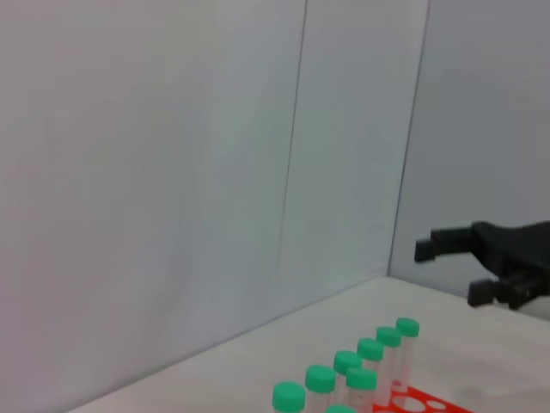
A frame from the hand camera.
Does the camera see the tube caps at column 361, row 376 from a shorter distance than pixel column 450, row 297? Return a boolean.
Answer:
True
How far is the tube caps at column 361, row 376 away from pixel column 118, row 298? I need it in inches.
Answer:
Approximately 10.2 inches.
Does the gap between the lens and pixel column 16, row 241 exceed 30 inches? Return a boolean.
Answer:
False
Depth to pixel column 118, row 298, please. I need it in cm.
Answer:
Somewhere near 51.5 centimetres.
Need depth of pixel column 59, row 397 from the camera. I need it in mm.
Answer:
It's about 481 millimetres away.
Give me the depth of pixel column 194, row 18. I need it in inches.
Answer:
About 20.9 inches.
